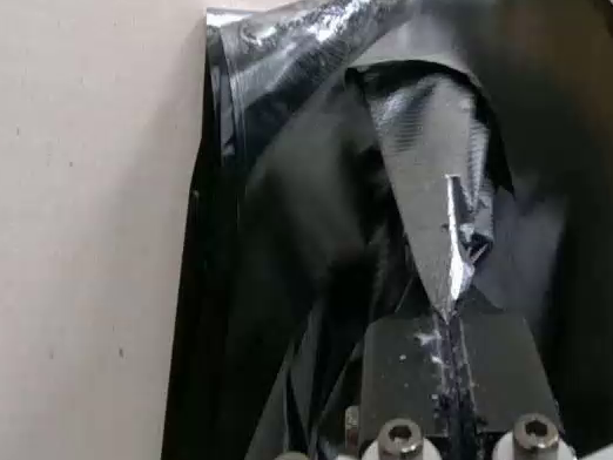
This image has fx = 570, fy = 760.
Operator: Check the photo: how much farther is point (147,205) than point (405,370)?
a: 255 millimetres
b: 68 millimetres
c: 164 millimetres
d: 106 millimetres
Robot: a
Operator: Looking at this photo, what's the depth of point (169,200)?
a: 746 millimetres
b: 375 millimetres
Robot: b
Operator: What distance is there between point (28,360) and point (405,370)?
a: 180 millimetres
b: 312 millimetres
c: 543 millimetres
d: 944 millimetres
Robot: b
Operator: What is the distance between the camera and point (188,119)?
a: 94 millimetres
b: 148 millimetres
c: 235 millimetres
d: 372 millimetres
Robot: d
Operator: Depth of point (28,360) from the viewer?
a: 188 millimetres
b: 367 millimetres
c: 717 millimetres
Robot: b
Operator: What's the z-distance of point (136,209) from the camera?
a: 371 millimetres
b: 244 millimetres
Robot: a
